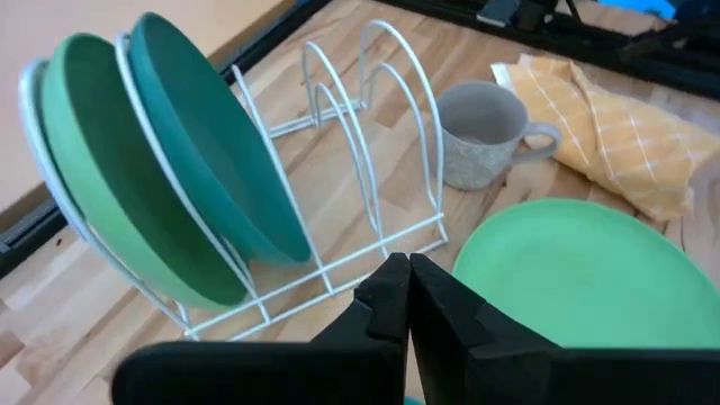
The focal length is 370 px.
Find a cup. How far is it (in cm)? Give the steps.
Location: (486, 124)
Opposite edges: (495, 84), (503, 170)
Size in the image = sqrt((503 - 495)^2 + (170 - 84)^2) = 86 px
True size: about 10.2 cm
Depth = focal length * true size / size in the image = 370 * 10.2 / 86 = 43.9 cm
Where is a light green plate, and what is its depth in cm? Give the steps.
Location: (136, 214)
Opposite edges: (55, 54), (191, 305)
Size in the image = sqrt((191 - 55)^2 + (305 - 54)^2) = 285 px
True size: about 18.4 cm
Depth = focal length * true size / size in the image = 370 * 18.4 / 285 = 23.9 cm
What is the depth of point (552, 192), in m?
0.447
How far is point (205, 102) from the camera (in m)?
0.354
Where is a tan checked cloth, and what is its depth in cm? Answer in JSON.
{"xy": [638, 150], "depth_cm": 40.0}
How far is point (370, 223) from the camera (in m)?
0.437
